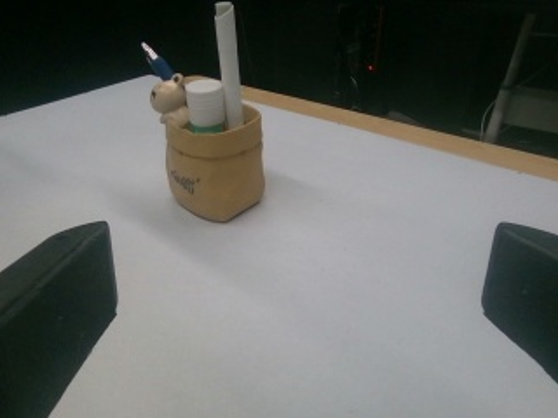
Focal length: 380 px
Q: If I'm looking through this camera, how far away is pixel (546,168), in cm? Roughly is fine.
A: 41 cm
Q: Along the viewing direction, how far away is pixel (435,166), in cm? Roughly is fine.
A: 38 cm
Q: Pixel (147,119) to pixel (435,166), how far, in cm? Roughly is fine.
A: 36 cm
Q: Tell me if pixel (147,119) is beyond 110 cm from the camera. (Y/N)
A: N
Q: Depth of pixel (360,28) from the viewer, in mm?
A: 1954 mm
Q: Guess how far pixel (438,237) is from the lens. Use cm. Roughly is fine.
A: 29 cm
